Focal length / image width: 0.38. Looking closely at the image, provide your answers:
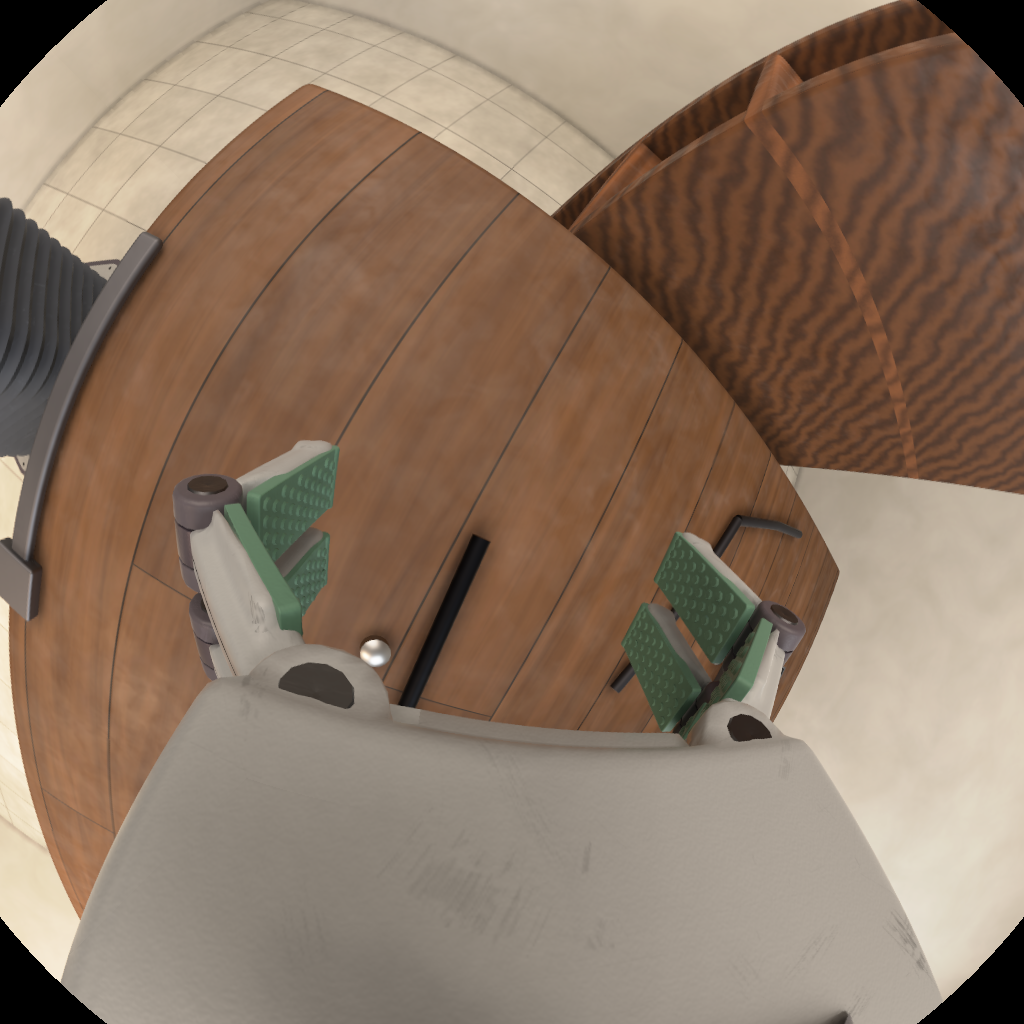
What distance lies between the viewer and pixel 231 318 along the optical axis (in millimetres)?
238

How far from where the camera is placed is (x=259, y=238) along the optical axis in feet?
0.760

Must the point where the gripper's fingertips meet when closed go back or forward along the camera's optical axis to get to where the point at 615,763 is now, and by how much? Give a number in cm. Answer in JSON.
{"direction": "back", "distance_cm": 9.4}

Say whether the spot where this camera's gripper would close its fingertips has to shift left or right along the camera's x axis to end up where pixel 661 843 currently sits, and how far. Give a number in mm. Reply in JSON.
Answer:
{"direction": "right", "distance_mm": 18}

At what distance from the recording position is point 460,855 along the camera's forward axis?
2.2 cm

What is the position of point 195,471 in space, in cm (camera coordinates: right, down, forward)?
(-25.6, -3.3, 24.6)

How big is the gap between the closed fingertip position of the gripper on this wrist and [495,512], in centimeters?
23.0

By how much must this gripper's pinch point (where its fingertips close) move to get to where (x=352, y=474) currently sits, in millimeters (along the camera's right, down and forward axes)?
(-125, -46, 174)

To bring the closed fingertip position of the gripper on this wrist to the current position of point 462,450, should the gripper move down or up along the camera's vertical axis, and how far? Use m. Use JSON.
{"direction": "up", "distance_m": 0.069}

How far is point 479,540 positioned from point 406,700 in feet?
0.548

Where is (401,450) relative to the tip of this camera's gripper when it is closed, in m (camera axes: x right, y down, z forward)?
(-0.087, -0.067, 0.187)

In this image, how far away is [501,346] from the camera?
33.6 cm

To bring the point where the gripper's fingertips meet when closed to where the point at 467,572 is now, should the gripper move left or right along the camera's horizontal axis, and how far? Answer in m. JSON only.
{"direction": "left", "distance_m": 0.034}

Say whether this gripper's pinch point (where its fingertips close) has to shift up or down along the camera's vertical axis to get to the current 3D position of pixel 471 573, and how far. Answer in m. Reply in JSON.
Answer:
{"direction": "down", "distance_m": 0.038}

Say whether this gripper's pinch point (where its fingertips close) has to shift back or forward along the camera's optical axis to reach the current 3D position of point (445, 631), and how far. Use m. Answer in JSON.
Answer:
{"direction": "forward", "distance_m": 0.206}

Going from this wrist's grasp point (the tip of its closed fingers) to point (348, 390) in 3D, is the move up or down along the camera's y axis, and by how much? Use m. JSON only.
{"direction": "up", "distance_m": 0.114}

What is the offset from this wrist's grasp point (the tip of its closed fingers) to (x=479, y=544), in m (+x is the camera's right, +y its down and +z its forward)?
(-0.023, 0.012, 0.208)

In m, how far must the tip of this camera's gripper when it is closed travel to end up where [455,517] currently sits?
0.219
